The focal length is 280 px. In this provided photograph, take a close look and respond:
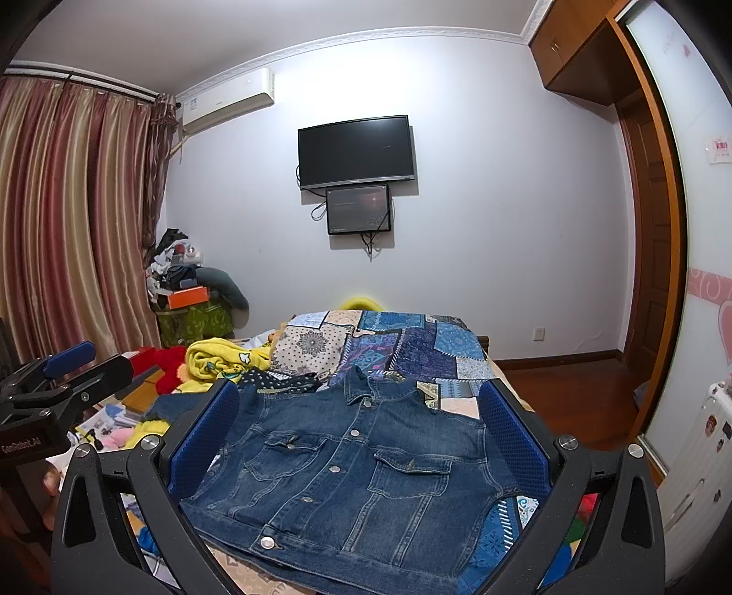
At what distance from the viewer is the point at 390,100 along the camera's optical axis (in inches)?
57.04

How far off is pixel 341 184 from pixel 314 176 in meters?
0.18

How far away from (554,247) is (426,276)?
2.952 ft

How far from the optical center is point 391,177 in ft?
5.00

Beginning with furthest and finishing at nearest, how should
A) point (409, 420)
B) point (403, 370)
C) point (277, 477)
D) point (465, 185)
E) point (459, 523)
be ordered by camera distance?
point (465, 185) > point (403, 370) > point (409, 420) > point (277, 477) > point (459, 523)

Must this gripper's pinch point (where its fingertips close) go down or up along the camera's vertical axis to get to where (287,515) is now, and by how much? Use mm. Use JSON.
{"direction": "down", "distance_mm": 194}

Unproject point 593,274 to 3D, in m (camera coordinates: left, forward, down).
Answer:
(-1.645, 1.434, -0.205)

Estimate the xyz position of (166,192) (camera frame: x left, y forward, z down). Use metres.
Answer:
(1.653, 1.902, -0.973)

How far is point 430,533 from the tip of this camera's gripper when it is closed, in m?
0.24

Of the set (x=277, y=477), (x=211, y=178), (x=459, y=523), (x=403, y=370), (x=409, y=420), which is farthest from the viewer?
(x=211, y=178)

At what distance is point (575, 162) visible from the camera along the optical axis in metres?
1.29

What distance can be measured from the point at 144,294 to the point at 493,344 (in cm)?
243.3

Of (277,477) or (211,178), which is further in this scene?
(211,178)

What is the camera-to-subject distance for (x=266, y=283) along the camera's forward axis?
1905 mm

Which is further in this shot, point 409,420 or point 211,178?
point 211,178

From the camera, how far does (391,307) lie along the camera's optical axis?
5.838 feet

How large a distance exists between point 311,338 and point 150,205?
6.188 feet

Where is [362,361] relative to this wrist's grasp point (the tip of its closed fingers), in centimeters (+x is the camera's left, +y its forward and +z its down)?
(-1.8, 70.0, 13.6)

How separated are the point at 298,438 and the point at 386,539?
0.29 m

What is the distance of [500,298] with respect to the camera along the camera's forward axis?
1623 millimetres

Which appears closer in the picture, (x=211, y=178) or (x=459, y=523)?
(x=459, y=523)

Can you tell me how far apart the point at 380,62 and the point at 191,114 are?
1.48 m

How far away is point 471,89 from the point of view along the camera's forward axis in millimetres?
1323

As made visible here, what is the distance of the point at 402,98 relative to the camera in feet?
4.70

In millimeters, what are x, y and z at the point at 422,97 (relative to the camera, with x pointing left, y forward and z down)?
(-419, 1407, -1312)

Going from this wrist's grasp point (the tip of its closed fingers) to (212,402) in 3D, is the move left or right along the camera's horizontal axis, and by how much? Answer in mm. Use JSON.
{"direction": "left", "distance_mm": 52}

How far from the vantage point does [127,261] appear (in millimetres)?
1435
